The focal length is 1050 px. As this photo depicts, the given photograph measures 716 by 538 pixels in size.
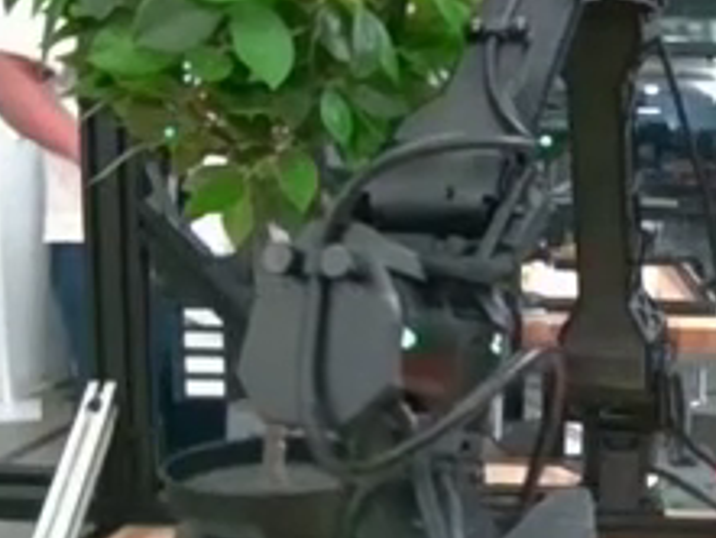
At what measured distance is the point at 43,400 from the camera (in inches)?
160.97

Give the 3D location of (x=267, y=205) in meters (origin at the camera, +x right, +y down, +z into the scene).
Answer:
(-0.040, -0.029, 0.533)

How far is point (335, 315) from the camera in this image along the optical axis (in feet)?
1.265

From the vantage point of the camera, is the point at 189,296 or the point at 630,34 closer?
the point at 630,34

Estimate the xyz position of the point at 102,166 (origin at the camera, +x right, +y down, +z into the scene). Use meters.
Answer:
(-0.163, -0.066, 0.762)

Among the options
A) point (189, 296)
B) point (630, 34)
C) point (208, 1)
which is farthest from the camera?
point (189, 296)

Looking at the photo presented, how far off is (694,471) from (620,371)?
132 mm

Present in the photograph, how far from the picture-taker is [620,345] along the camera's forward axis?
707 millimetres

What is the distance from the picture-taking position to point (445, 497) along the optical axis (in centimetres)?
41.5

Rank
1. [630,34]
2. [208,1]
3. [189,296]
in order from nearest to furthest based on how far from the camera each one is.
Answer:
[208,1]
[630,34]
[189,296]

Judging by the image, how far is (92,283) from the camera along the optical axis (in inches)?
31.27

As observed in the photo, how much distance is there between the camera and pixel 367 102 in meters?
0.518

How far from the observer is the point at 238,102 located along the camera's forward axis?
0.507 m

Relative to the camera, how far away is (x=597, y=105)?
0.648m

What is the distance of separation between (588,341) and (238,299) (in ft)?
0.832

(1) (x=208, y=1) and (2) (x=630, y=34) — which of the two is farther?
(2) (x=630, y=34)

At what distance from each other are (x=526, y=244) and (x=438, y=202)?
0.040m

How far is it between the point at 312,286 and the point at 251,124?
0.497 feet

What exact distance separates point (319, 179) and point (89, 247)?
1.016 feet

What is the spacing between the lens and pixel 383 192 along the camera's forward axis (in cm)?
46.2

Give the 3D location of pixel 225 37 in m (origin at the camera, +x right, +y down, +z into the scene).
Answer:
(-0.054, -0.100, 0.496)

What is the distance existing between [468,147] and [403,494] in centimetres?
14.9
